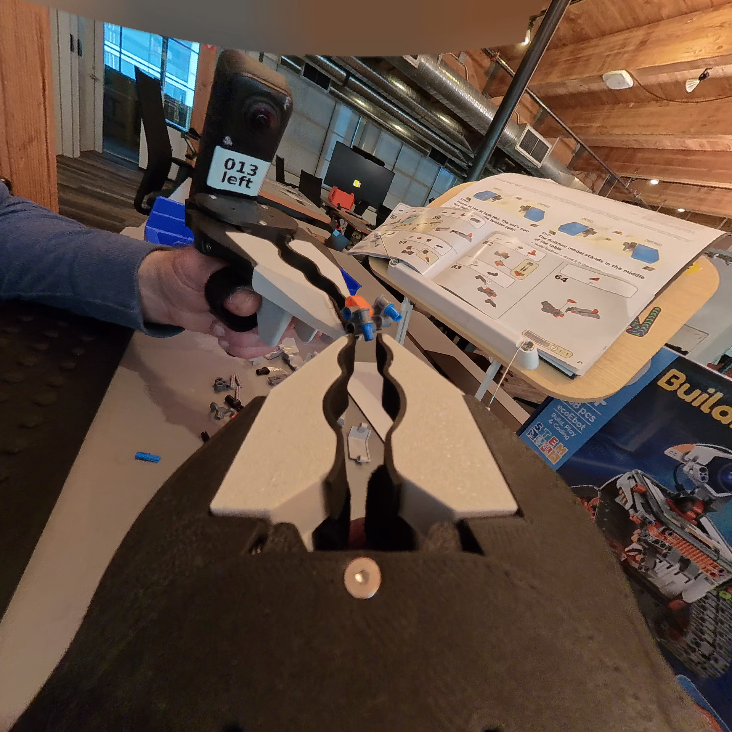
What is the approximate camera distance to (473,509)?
6.4 centimetres

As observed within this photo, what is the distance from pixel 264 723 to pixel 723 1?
4827 mm

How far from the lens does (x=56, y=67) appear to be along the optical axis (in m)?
3.21

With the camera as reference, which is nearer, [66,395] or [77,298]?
[66,395]

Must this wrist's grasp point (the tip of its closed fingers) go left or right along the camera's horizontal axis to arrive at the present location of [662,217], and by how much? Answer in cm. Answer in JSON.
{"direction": "right", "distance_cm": 36.2}

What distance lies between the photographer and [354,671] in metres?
0.04

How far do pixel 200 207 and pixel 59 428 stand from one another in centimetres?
18.1

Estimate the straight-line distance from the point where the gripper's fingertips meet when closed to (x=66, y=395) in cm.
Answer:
24.5

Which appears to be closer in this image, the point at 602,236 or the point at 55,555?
the point at 55,555

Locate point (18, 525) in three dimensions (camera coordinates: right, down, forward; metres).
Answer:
(-0.187, 0.086, 0.165)

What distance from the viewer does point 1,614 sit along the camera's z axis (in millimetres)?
144

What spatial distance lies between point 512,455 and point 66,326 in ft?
1.27

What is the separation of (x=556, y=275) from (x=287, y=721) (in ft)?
1.30

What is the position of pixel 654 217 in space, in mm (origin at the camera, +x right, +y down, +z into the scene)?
(350, -180, 373)

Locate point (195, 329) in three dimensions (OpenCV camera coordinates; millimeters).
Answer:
(-148, -31, 266)

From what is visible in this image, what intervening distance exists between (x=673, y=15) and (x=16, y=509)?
200.35 inches

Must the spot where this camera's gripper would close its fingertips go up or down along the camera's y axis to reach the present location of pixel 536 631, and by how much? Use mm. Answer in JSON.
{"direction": "down", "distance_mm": 53}

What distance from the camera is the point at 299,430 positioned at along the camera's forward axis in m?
0.08

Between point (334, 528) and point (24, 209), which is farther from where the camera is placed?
point (24, 209)

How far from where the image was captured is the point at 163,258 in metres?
0.24

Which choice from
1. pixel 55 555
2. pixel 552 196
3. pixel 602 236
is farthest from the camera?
pixel 552 196

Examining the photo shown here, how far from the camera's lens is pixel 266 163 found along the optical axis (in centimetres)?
22.5

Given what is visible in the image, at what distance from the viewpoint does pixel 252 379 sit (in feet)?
1.21

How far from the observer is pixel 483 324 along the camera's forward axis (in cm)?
31.0

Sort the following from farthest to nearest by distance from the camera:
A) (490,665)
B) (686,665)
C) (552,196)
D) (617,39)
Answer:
(617,39) → (552,196) → (686,665) → (490,665)

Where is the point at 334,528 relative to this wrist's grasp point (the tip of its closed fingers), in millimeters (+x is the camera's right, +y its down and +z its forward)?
(-26, 147, 98)

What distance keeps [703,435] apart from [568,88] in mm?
5471
